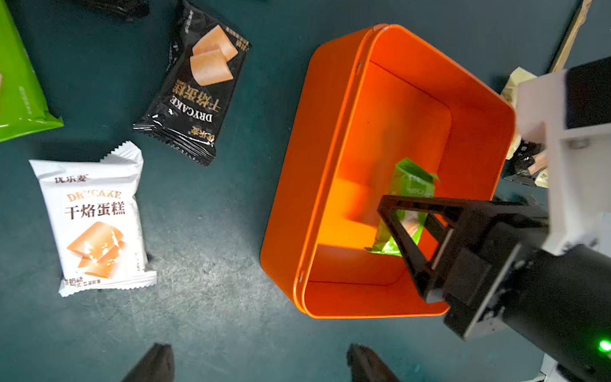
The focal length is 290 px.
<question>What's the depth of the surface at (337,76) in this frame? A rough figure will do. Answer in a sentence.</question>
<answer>The z-distance from the camera to the surface at (337,76) is 19 cm.</answer>
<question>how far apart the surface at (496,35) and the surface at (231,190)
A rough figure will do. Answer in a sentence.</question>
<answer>From the surface at (496,35) to the surface at (231,190) it is 31 cm.</answer>
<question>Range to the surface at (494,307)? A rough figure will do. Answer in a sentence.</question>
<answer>The distance between the lens and the surface at (494,307) is 17 cm.</answer>
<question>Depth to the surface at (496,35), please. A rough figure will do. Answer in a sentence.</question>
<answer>The z-distance from the camera to the surface at (496,35) is 33 cm.</answer>
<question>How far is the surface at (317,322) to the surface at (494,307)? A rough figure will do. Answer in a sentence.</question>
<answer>The 3D distance between the surface at (317,322) and the surface at (494,307) comes to 15 cm.</answer>
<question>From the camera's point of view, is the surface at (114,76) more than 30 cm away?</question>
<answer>no</answer>
